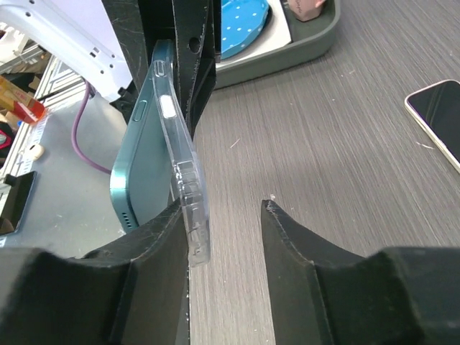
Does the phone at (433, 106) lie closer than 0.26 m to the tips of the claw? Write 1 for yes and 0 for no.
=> 0
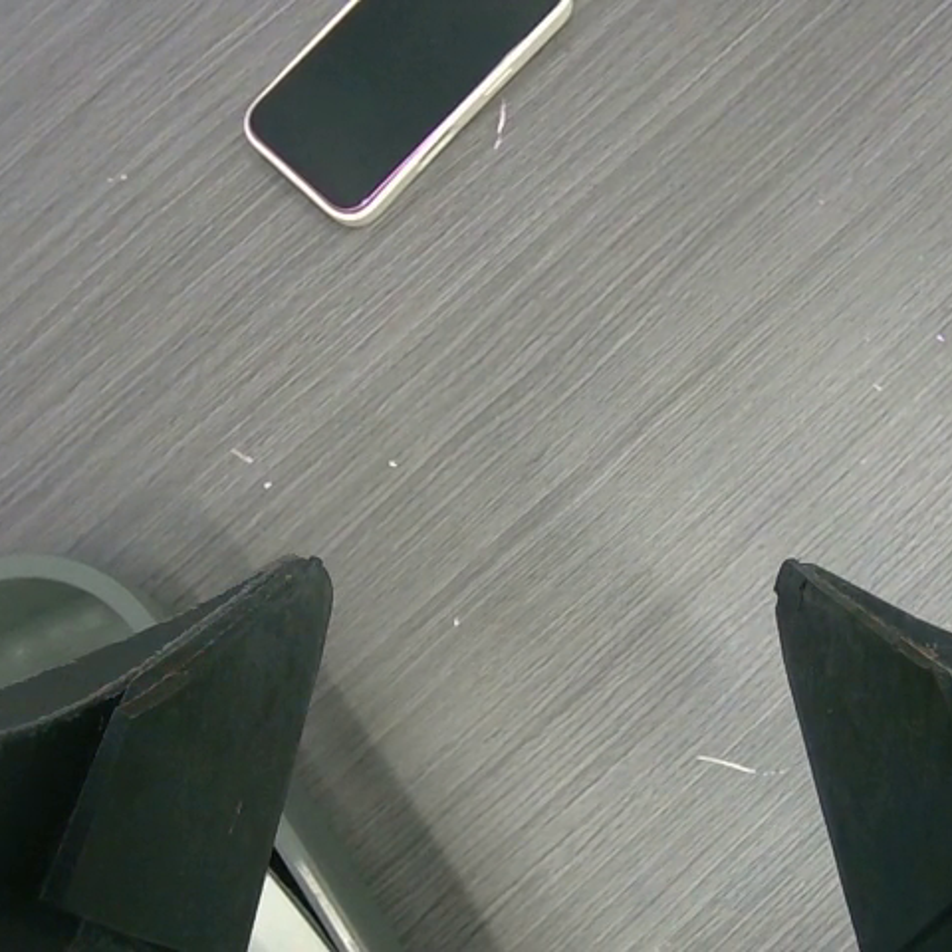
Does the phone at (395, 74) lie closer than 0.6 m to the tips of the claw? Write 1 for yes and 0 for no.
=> 1
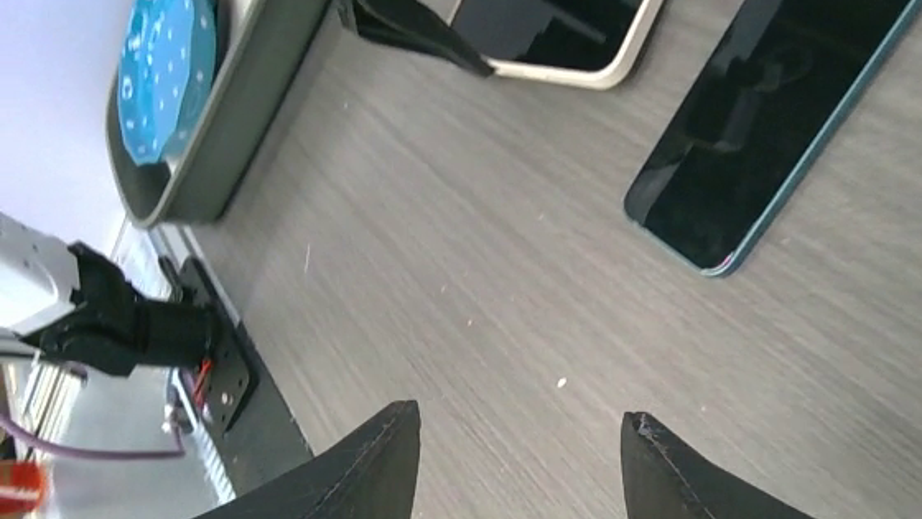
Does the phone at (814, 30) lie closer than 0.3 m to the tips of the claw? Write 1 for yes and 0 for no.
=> 1
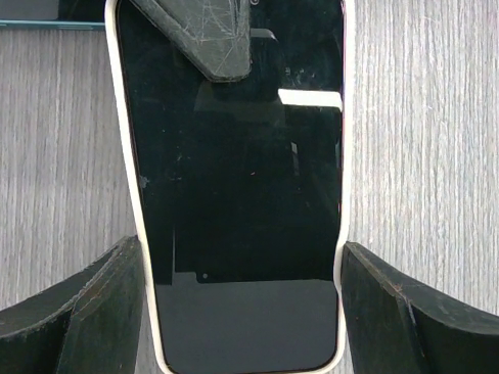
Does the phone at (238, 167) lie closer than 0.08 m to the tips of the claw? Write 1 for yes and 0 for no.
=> 1
